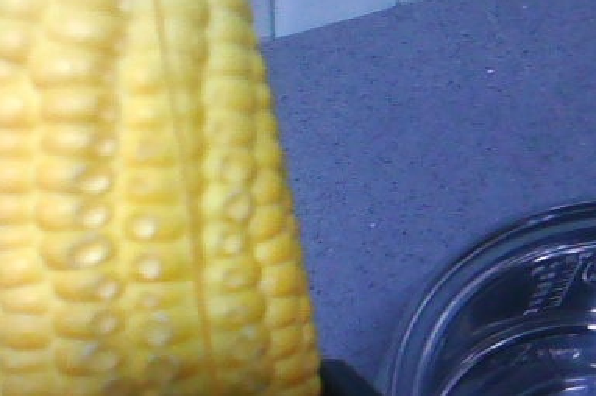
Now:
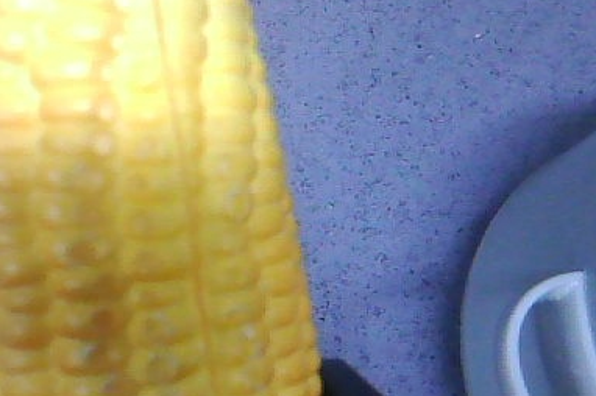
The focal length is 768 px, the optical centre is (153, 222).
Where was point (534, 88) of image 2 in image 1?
[428, 265]
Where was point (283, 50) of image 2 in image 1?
hidden
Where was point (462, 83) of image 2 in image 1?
[360, 270]
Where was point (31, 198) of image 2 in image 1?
moved
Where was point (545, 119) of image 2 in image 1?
hidden
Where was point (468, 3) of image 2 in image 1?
[362, 200]
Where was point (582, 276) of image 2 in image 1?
out of view
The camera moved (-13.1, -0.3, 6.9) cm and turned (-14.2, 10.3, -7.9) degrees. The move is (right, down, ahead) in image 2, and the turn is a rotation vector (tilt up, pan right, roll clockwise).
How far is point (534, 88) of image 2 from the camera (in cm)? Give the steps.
Same point in image 1: (428, 265)
Lens distortion: small
With the camera's turn undone = (428, 265) rotated by (14.2, -10.3, 7.9) degrees = (287, 102)
Shift in x = 287 - 534 = -247 px
Pixels from centre = 287 - 153 = 134 px
Depth = (focal length · move right - pixels from centre · move ahead) / shift = (768 · (-13.1) - 134 · 6.9) / (-247) = (-10060.8 - 924.6) / (-247) = -10985.4 / (-247) = 44.5 cm
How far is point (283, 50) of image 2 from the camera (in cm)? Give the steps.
Same point in image 1: hidden, so can't triangulate
Estimated depth ≈ 44.1 cm
